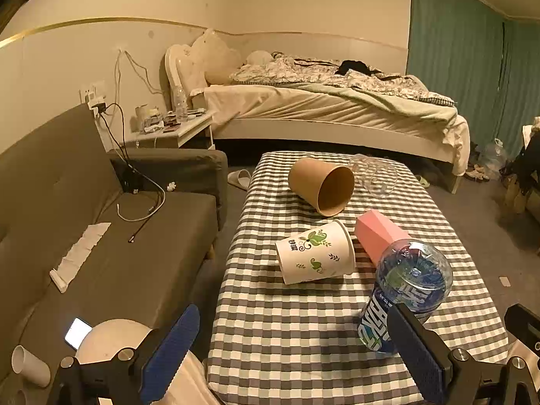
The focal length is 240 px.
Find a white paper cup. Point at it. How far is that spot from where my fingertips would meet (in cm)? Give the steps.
Where the fingertips would meet: pixel (292, 298), depth ≈ 13.1 cm
White paper cup: pixel (315, 257), depth ≈ 26.0 cm
Forward = object depth - fingertip depth = 26.0 - 13.1 = 12.9 cm
Right of the fingertips ≈ 2.5 cm
Down from the fingertips ≈ -1.2 cm
Total distance = sqrt(forward^2 + right^2 + down^2) = sqrt(12.9^2 + 2.5^2 + (-1.2)^2) = 13.2 cm
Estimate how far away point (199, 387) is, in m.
0.187
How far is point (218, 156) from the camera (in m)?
0.790
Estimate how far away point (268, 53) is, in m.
1.669
